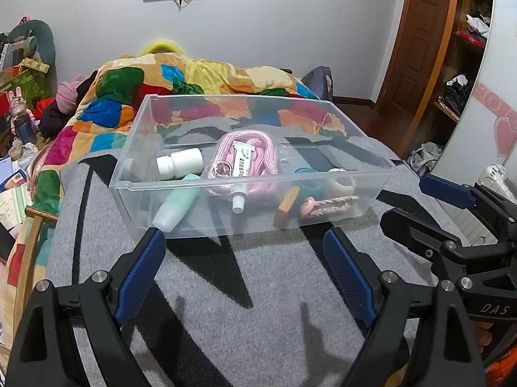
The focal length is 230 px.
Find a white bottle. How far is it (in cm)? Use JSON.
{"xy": [180, 163], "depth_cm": 23.1}
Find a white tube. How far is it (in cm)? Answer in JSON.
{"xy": [241, 150], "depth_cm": 23.0}
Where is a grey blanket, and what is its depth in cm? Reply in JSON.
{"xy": [246, 321], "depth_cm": 14.2}
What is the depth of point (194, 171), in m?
0.24
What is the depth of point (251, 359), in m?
0.12
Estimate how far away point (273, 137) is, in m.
0.32
